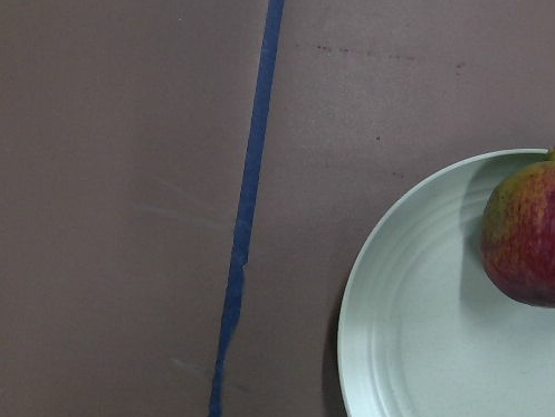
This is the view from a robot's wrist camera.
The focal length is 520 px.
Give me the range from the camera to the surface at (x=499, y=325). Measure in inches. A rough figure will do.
12 in
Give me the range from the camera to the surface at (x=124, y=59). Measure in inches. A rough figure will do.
14 in
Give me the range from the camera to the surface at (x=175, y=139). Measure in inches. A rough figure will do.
13 in
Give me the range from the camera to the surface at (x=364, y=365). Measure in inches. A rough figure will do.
11 in
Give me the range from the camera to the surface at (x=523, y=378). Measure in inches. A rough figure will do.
11 in
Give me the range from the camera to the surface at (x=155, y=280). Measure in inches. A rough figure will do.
12 in
